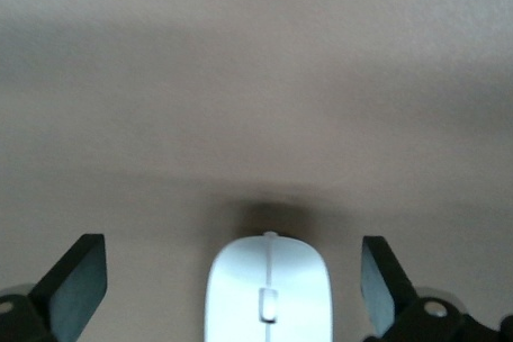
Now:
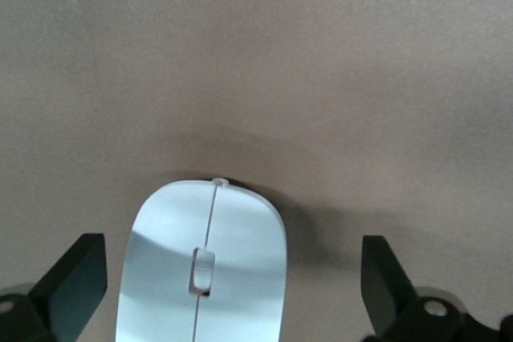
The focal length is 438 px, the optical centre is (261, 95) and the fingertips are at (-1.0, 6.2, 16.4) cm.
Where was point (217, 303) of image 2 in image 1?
[282, 329]
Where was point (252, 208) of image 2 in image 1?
[299, 252]
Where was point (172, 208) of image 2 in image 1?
[238, 260]
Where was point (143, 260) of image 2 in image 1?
[221, 302]
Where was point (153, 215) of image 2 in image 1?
[224, 267]
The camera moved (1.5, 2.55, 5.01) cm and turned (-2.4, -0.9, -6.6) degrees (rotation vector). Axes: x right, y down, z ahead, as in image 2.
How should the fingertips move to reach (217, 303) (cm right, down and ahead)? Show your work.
In image 1: (282, 329)
Lens distortion: small
Without the rotation = (282, 329) rotated by (2.4, 0.9, 6.6) degrees = (263, 307)
Shift in x = 263 - 217 = 46 px
Pixels from centre = 263 - 261 = 2 px
Depth = (focal length * move right - pixels from centre * move ahead) / shift = (438 * 1.5 - 2 * 5.01) / 46 = (657 - 10.02) / 46 = 646.98 / 46 = 14.1 cm
Right of the camera = (x - centre x) * depth / focal length = (217 - 261) * 14.1 / 438 = -1.4 cm
Down from the camera = (y - centre y) * depth / focal length = (303 - 95) * 14.1 / 438 = 6.7 cm
From the fingertips = (right, down, depth) - fingertips = (-1.4, 6.7, 14.1) - (-1.0, 6.2, 16.4) = (-0.4, 0.5, -2.3) cm
Would the fingertips close on that exact spot? yes
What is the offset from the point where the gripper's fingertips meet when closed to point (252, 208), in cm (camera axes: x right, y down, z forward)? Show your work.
In image 1: (299, 252)
Lens distortion: small
Without the rotation = (299, 252) rotated by (2.4, 0.9, 6.6) degrees = (288, 235)
Shift in x = 288 - 252 = 36 px
Pixels from centre = 288 - 261 = 27 px
Depth = (focal length * move right - pixels from centre * move ahead) / shift = (438 * 1.5 - 27 * 5.01) / 36 = (657 - 135.27) / 36 = 521.73 / 36 = 14.5 cm
Right of the camera = (x - centre x) * depth / focal length = (252 - 261) * 14.5 / 438 = -0.3 cm
Down from the camera = (y - centre y) * depth / focal length = (208 - 95) * 14.5 / 438 = 3.7 cm
From the fingertips = (right, down, depth) - fingertips = (-0.3, 3.7, 14.5) - (-1.0, 6.2, 16.4) = (0.7, -2.5, -1.9) cm
Would the fingertips close on that exact spot? no
